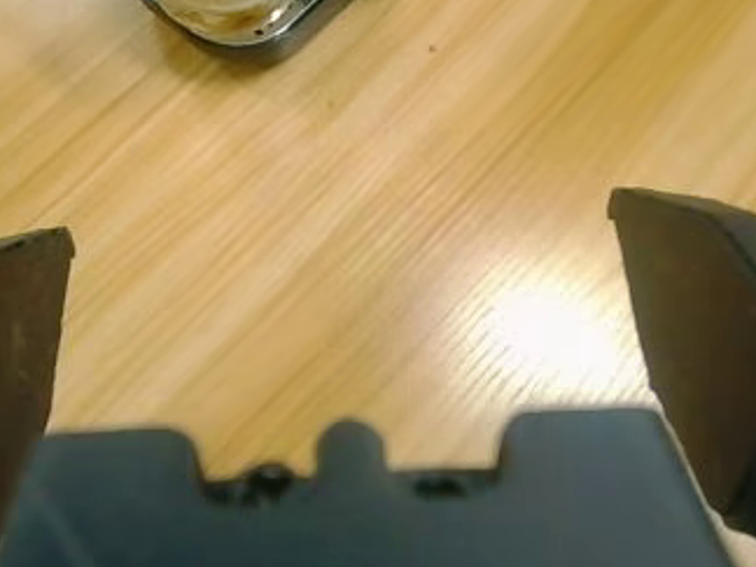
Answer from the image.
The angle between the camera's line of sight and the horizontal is 73 deg.
